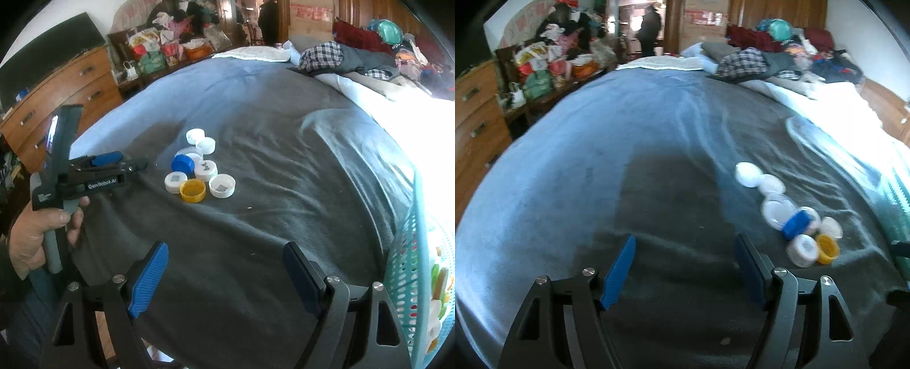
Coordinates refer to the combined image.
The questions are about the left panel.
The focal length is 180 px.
Q1. depth of the blanket seen at [270, 184]
Round it. Reply in plain English.
A1. Roughly 21 cm.

Q2. Is the spot at [153, 211] farther from the camera than the spot at [233, 68]? (Y/N)
A2. N

Q3. Distance to the spot at [251, 127] exceeds distance to the spot at [142, 295] by how much? Round it. Reply in plain English.
A3. 23 cm farther.

Q4. Determine whether the spot at [285, 331] is positioned farther from the camera than the spot at [331, 231]. (Y/N)
A4. N

Q5. How far is the spot at [173, 163] from me, looking through this camera? Round it. Reply in plain English.
A5. Roughly 22 cm from the viewpoint.

Q6. What distance is there between the blanket seen at [270, 184] and the spot at [153, 211]? Round it. Reply in plain English.
A6. Close to 15 cm.

Q7. Tell me the distance between the spot at [251, 127] and the spot at [173, 163]. Round it. Reply in plain English.
A7. Roughly 16 cm in a straight line.

